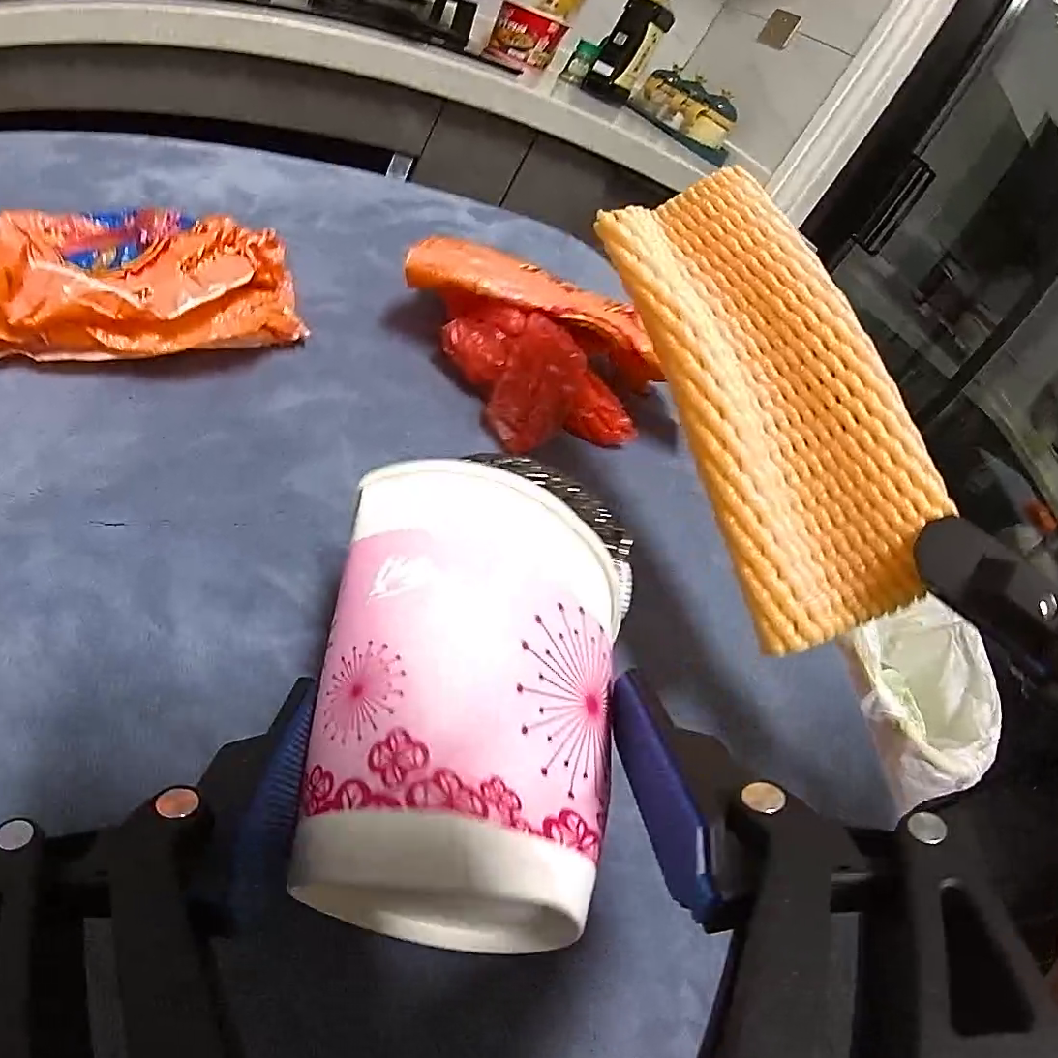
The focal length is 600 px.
**Question:** Judging by the image, how wide do you think the pink floral cup is? I need it in inches. Round it.
**Answer:** 2in

